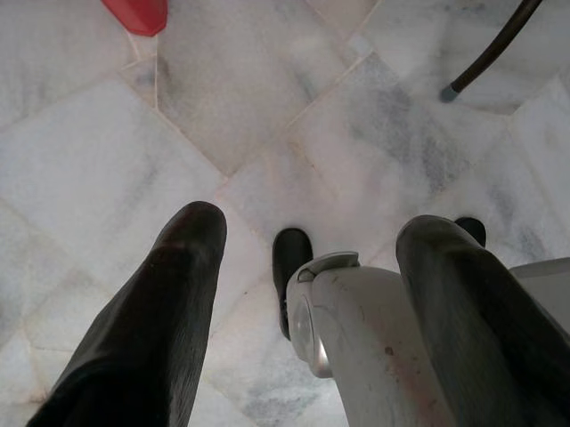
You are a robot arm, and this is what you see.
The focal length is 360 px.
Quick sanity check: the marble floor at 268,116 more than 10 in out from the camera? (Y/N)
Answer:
Y
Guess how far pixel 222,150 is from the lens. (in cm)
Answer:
Approximately 62.5 cm.
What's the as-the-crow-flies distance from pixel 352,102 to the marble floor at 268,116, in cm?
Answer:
About 14.8 cm, straight-line.
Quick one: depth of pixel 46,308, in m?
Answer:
Approximately 0.629 m.
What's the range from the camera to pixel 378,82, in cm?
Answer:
The camera is 63.3 cm from pixel 378,82.
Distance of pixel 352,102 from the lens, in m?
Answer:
Pixel 352,102 sits about 0.632 m away.
